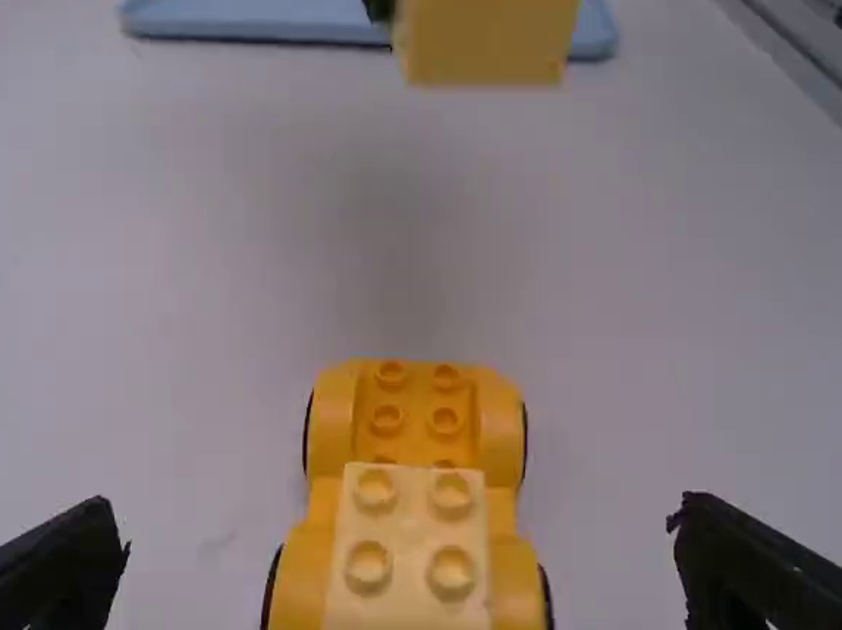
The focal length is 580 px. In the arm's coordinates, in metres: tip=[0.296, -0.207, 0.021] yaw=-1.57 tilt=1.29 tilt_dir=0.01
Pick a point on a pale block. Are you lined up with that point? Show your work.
Pale block: at (409, 576)
Going straight down, the gripper lands at: (404, 583)
Offset right in the image: about 0.001 m
Offset up in the image: about 0.002 m
Image right, in the arm's axes = (cos(yaw), sin(yaw)) = (cos(-1.57), sin(-1.57)) = (0.001, -1.000)
Image up, in the arm's axes = (-sin(yaw), cos(yaw)) = (1.000, 0.001)
Move = offset right * image right + offset up * image up = 0.001 * (0.001, -1.000) + 0.002 * (1.000, 0.001) = (0.002, -0.001) m
Goal = tip + move = (0.296, -0.207) + (0.002, -0.001) = (0.298, -0.208) m
Length of the move = sqrt(0.002^2 + (-0.001)^2) = 0.002 m
Lined up (within 0.02 m)? 0.002 < 0.02, so yes
